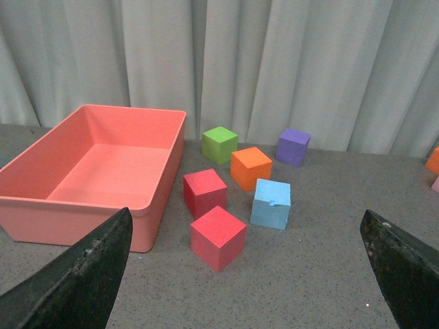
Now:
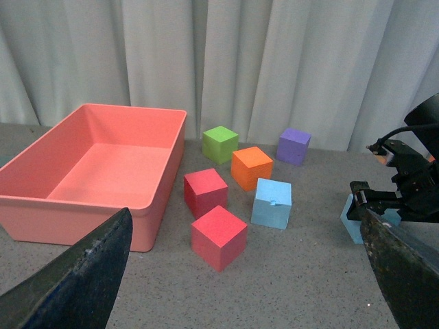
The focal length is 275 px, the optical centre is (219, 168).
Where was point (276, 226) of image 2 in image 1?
[275, 226]
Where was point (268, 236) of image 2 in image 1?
[267, 237]
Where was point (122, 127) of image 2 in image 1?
[122, 128]
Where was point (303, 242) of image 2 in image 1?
[302, 243]
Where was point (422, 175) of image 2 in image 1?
moved
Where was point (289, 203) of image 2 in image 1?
[288, 204]
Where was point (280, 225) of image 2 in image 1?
[280, 226]
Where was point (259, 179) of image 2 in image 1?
[258, 180]
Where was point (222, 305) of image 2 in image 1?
[221, 305]
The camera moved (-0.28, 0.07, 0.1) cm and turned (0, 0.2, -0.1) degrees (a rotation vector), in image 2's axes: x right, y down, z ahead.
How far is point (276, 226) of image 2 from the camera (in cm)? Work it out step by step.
In image 1: (275, 226)
Lens distortion: small
Without the rotation = (275, 226) rotated by (0, -0.2, 0.1) degrees = (274, 226)
Shift in x = 274 - 276 = -2 px, too small to triangulate
Depth by eye: about 47.4 cm
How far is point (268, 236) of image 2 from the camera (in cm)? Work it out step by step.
In image 1: (267, 237)
Lens distortion: small
Without the rotation = (267, 237) rotated by (0, -0.2, 0.1) degrees = (266, 237)
Shift in x = 266 - 268 = -2 px, too small to triangulate
Depth by eye: about 46.0 cm
